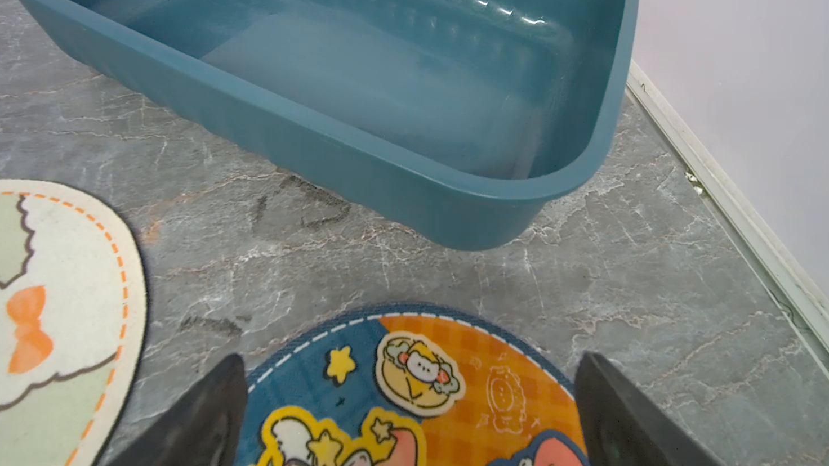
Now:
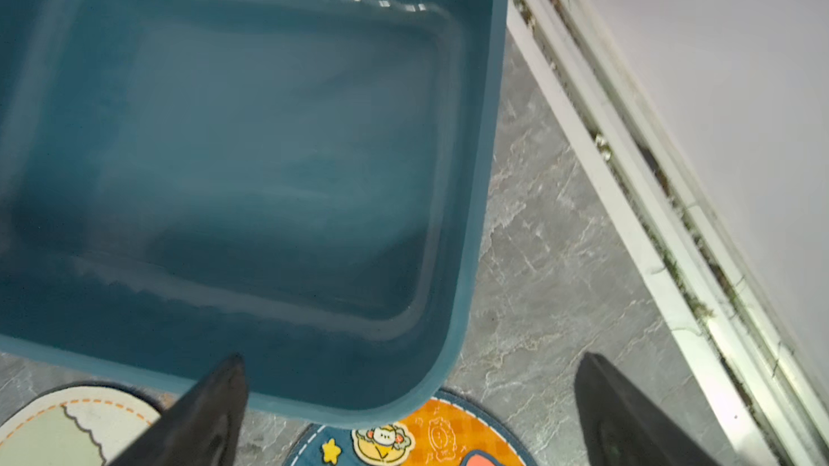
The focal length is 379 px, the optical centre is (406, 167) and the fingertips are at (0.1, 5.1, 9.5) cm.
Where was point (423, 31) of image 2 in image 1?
[530, 41]
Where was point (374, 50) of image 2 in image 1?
[483, 44]
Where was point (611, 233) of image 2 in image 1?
[721, 235]
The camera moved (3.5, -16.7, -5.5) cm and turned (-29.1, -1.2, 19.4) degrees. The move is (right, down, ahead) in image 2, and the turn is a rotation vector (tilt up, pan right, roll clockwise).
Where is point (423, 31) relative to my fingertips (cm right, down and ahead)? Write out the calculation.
Same point in image 1: (530, 41)
Lens distortion: small
With the camera's turn undone = (530, 41) rotated by (29.1, 1.2, -19.4) degrees = (482, -307)
Disparity in y = -307 − 31 = -338 px
Pixels from centre = -307 − 167 = -474 px
Depth = (focal length × move down − pixels from centre × move ahead) ÷ disparity = (379 × (-16.7) − (-474) × (-5.5)) ÷ (-338) = (-6329.3 − 2607) ÷ (-338) = -8936.3 ÷ (-338) = 26.4 cm
Right of the camera ≈ 1.2 cm
Down from the camera ≈ -8.8 cm
From the fingertips = (right, down, depth) − fingertips = (1.2, -8.8, 26.4) − (0.1, 5.1, 9.5) = (1.1, -13.9, 16.9) cm
Between the fingers? no
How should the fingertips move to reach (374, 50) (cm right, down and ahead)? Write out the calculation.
Same point in image 1: (483, 44)
Lens distortion: small
With the camera's turn undone = (483, 44) rotated by (29.1, 1.2, -19.4) degrees = (419, -271)
Disparity in y = -271 − 50 = -321 px
Pixels from centre = -271 − 167 = -438 px
Depth = (focal length × move down − pixels from centre × move ahead) ÷ disparity = (379 × (-16.7) − (-438) × (-5.5)) ÷ (-321) = (-6329.3 − 2409) ÷ (-321) = -8738.3 ÷ (-321) = 27.2 cm
Right of the camera ≈ -2.3 cm
Down from the camera ≈ -7.8 cm
From the fingertips = (right, down, depth) − fingertips = (-2.3, -7.8, 27.2) − (0.1, 5.1, 9.5) = (-2.4, -12.9, 17.7) cm
Between the fingers? no
